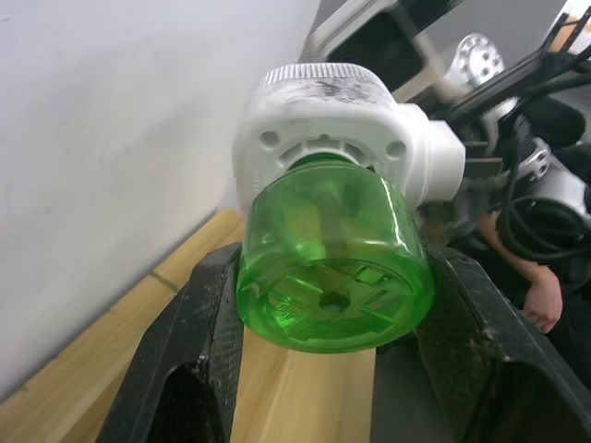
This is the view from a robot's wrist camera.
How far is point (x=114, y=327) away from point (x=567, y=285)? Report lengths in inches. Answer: Approximately 45.0 inches.
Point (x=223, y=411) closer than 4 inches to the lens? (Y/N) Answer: Y
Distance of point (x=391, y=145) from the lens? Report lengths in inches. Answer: Point (x=391, y=145) sits about 4.2 inches away.
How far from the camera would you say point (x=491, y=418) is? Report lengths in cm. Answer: About 6.2 centimeters from the camera.
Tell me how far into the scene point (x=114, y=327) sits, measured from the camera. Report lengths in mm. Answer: It's roughly 356 millimeters from the lens.
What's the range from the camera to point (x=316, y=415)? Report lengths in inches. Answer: 13.8 inches.
